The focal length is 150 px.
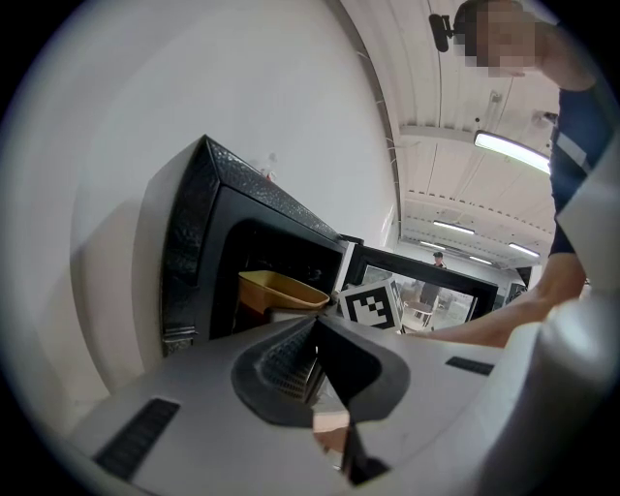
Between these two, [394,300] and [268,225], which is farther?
[394,300]

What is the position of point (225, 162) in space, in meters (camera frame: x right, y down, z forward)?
(-0.050, -0.048, 0.069)

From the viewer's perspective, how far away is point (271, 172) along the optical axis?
43.8cm

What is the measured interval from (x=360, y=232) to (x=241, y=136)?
146.4cm

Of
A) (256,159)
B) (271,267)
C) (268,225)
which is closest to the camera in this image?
(268,225)

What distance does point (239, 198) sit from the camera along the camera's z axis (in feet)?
0.281

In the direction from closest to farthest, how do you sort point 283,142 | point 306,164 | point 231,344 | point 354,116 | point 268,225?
point 231,344, point 268,225, point 283,142, point 306,164, point 354,116

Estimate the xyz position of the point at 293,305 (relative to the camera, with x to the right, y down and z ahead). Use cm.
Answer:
(-2.9, 8.9, 20.6)

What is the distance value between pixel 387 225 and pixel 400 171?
1097 mm

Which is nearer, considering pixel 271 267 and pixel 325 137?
pixel 271 267

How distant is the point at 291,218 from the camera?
0.467ft

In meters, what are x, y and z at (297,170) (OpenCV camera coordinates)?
(-0.069, -0.346, 0.627)

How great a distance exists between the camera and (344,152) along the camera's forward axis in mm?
899

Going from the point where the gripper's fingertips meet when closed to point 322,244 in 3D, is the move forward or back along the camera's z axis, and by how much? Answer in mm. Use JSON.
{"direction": "forward", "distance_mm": 127}

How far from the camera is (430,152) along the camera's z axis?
5.549ft

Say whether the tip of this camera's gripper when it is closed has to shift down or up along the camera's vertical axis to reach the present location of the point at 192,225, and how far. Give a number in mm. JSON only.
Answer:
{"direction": "up", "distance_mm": 64}

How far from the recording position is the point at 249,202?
0.306ft

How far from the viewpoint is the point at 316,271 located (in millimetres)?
376

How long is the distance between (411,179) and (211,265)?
3582 millimetres

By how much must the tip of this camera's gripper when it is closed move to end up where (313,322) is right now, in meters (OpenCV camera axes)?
(-0.008, 0.002, -0.011)

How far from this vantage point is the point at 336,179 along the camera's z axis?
0.915 metres

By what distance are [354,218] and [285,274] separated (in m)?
1.118

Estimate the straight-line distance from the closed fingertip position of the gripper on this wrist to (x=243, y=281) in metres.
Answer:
0.178

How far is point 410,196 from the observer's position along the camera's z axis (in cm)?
304.6

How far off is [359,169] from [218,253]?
4.508 feet

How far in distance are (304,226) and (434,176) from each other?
334.0cm

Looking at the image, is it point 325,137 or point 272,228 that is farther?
point 325,137
